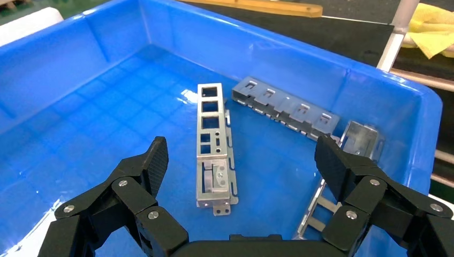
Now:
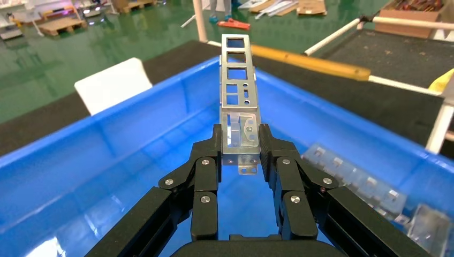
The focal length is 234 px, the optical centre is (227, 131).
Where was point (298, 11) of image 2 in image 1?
out of view
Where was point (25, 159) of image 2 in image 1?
out of view
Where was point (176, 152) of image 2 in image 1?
[92, 103]
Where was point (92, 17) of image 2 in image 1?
out of view
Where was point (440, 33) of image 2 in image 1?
out of view
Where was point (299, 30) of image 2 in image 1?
out of view
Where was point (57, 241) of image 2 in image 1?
out of view
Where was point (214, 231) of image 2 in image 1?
on the gripper
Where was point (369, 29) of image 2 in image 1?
out of view
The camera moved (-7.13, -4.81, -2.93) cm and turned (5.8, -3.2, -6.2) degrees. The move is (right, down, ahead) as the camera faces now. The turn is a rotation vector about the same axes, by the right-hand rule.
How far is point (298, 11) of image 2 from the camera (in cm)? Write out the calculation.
In image 1: out of view, so can't triangulate
Estimated depth ≈ 420.4 cm
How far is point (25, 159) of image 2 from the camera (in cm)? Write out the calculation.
In image 1: out of view, so can't triangulate
Estimated depth ≈ 22.4 cm
